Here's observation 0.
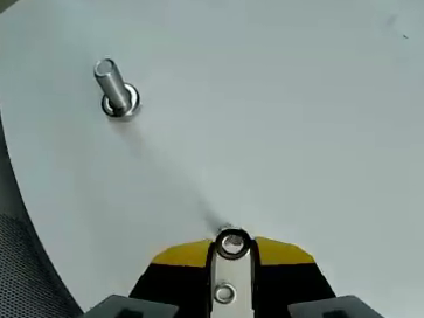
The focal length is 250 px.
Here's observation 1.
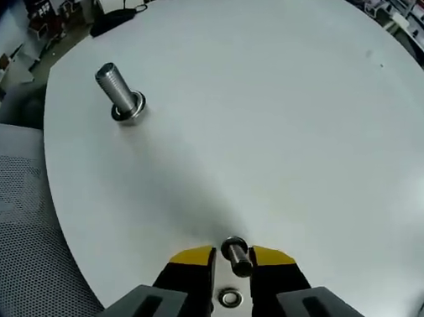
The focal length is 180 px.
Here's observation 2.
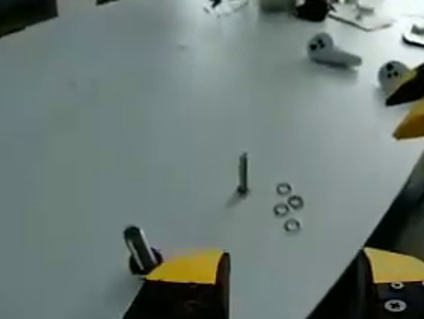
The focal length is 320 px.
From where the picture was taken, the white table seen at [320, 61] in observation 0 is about 10.3 inches away.
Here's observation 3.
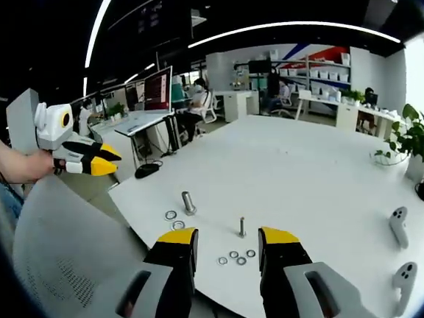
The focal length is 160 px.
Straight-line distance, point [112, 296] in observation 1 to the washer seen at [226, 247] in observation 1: 4.9 inches.
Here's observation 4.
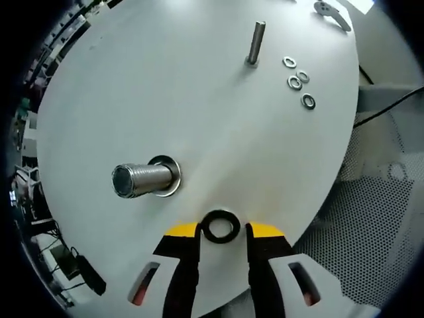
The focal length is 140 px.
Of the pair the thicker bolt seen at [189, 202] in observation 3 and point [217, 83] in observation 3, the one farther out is point [217, 83] in observation 3.
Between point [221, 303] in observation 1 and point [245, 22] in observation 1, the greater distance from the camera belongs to point [245, 22] in observation 1.
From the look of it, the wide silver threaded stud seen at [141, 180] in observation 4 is 2.6 inches from the camera.
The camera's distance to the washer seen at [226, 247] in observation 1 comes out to 4.8 inches.
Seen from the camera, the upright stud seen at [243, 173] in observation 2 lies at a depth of 14.7 inches.
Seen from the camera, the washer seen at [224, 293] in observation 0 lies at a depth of 7.4 inches.
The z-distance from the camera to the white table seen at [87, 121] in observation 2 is 20.7 inches.
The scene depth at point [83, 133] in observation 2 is 19.7 inches.
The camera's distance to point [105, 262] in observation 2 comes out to 13.0 inches.
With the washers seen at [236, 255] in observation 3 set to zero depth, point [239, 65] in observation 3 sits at 192.7 inches.
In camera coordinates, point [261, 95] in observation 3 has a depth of 168.2 inches.
